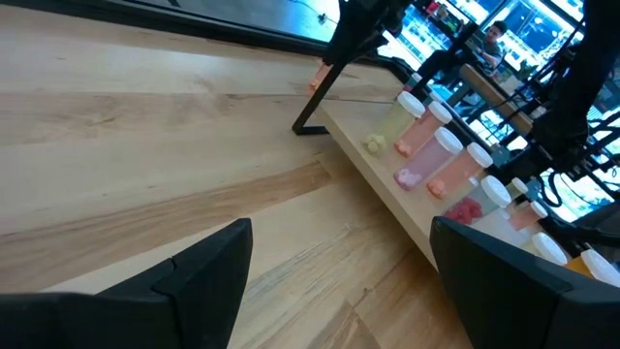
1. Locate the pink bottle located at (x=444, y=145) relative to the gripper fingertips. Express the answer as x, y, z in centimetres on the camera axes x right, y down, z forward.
10.1, -4.6, 15.5
